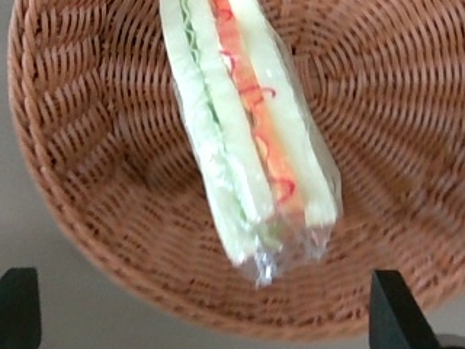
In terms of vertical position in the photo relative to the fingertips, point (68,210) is further up.
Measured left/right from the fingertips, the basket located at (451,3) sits 12.3cm to the right.
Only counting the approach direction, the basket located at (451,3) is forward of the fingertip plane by 15.9cm.
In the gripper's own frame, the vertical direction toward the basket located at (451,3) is up.
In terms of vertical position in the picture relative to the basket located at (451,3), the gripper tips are further down.
